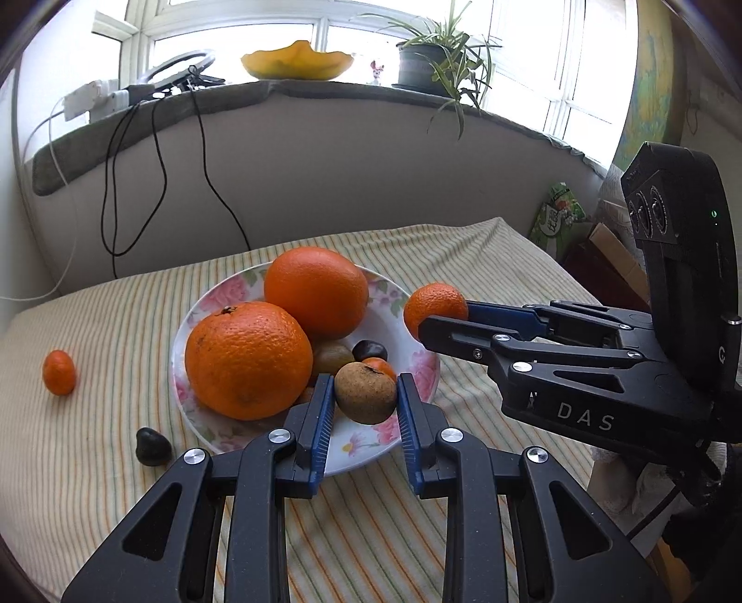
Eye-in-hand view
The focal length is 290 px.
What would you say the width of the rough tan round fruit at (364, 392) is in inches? 1.0 inches
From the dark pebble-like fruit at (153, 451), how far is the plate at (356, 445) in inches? 4.9 inches
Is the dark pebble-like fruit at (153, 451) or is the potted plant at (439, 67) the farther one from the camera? The potted plant
